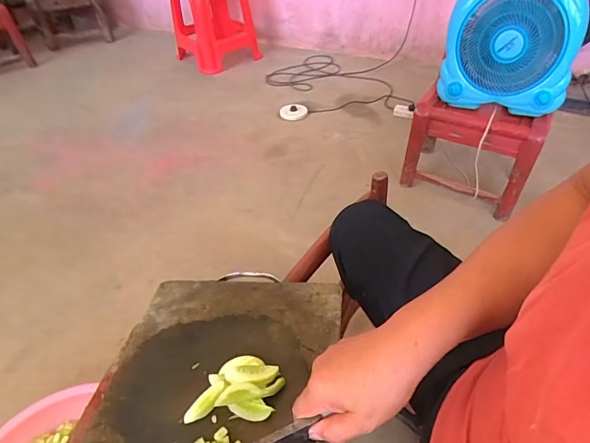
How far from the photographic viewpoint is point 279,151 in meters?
1.499

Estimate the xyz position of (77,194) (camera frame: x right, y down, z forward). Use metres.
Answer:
(-0.738, -0.093, 1.383)

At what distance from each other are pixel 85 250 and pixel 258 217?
51.2 centimetres

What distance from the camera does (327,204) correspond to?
4.227 feet

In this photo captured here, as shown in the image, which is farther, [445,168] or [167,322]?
[445,168]

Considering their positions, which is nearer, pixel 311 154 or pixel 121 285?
pixel 121 285

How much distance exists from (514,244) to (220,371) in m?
0.361

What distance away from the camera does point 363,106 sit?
1.763m

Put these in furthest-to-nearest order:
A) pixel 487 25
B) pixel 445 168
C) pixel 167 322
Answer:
1. pixel 445 168
2. pixel 487 25
3. pixel 167 322

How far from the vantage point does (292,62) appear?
2.044m

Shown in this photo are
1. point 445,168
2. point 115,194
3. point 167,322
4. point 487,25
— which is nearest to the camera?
point 167,322

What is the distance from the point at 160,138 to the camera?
1553 millimetres

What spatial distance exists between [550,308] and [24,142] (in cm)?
184.4

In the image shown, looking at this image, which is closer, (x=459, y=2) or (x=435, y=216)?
(x=459, y=2)

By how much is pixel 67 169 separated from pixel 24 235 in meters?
0.269

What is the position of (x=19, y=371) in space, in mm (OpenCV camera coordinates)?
(-610, 333, 909)

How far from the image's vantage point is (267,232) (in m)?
1.203

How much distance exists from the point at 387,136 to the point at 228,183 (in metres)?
0.683

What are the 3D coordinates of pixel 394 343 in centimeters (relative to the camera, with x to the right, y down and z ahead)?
(8.2, 10.0, 31.1)

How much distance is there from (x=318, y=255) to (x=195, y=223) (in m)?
0.686

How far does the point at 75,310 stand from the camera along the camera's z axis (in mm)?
1048

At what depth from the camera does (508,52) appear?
101.1 centimetres

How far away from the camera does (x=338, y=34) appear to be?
7.144 feet
